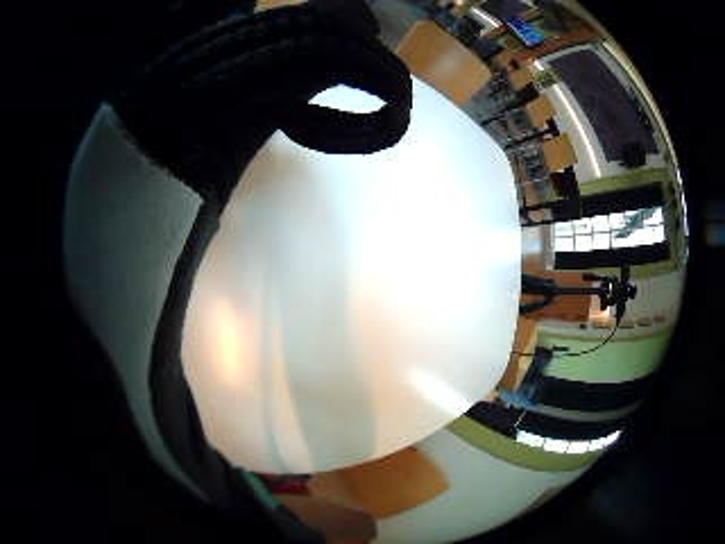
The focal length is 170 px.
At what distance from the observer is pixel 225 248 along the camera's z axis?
0.440 ft

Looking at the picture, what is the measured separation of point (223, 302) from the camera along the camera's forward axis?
0.129 m

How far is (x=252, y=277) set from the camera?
0.144 metres

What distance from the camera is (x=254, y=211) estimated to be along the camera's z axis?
146 millimetres

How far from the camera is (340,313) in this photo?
0.181 meters

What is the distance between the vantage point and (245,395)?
0.131m
